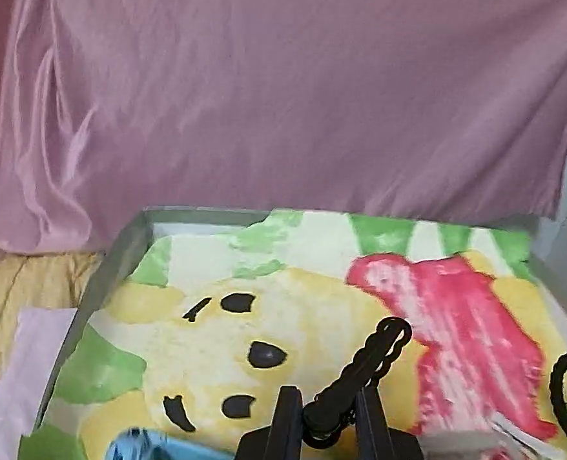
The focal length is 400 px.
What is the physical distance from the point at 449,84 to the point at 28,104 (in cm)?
94.3

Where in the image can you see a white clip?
[524,440]

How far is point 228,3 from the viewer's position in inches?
29.09

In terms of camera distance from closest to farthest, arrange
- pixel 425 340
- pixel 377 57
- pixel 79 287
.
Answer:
pixel 425 340, pixel 79 287, pixel 377 57

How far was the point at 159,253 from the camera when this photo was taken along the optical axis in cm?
28.5

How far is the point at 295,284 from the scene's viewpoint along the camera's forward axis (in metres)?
0.279

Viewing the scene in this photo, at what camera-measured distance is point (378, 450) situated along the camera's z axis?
0.076 meters

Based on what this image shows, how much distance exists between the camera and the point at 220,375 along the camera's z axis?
0.682 feet

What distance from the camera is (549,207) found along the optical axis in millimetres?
1060

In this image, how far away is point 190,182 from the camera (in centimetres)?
84.9

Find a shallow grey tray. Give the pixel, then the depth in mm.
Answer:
[102, 275], 229 mm

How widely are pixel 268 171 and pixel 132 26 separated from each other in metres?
0.459

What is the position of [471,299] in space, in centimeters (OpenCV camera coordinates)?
(14.9, 5.2, 28.7)

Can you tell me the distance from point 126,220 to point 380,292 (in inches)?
22.25

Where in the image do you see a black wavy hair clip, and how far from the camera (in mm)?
[360,365], 126 mm

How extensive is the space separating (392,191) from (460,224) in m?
0.249

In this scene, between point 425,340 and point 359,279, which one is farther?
point 359,279

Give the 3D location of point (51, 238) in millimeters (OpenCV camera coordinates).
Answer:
(-408, -2, 617)

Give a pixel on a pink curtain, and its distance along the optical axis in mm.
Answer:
(270, 42), 791 mm

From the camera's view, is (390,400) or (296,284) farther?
(296,284)

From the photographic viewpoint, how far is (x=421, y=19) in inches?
31.20
